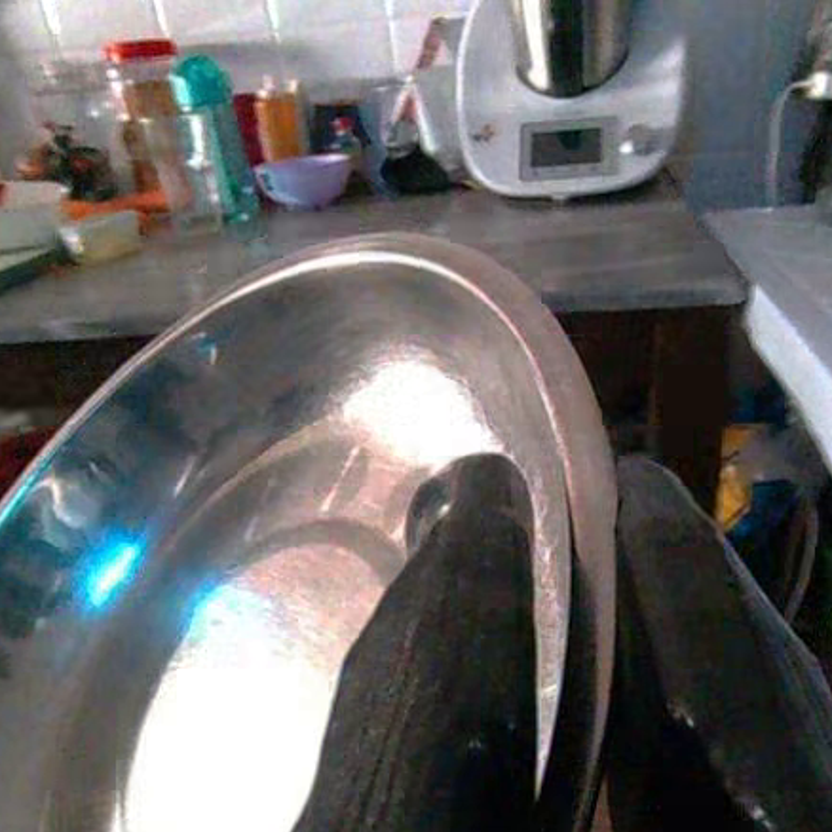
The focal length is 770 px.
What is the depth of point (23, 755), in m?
0.169
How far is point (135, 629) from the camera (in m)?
0.180
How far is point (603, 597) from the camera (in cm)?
7.7
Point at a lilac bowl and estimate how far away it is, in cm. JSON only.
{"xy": [310, 181], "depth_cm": 106.6}
